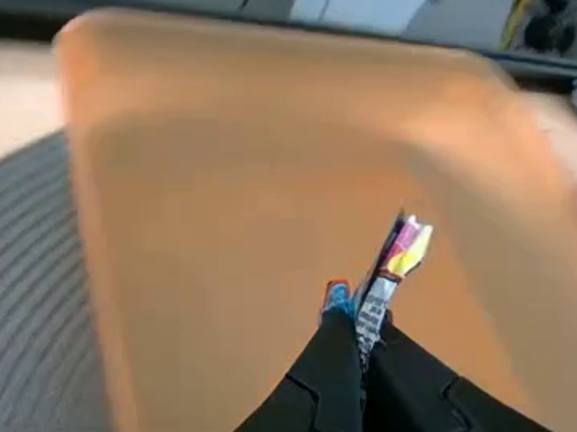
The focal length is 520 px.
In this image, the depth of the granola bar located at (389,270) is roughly 0.105 m.
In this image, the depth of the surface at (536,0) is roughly 1.805 m.
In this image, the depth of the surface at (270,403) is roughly 0.067 m.
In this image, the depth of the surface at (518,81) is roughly 0.382 m.
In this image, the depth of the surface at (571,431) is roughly 0.225 m.
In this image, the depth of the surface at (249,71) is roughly 0.196 m.
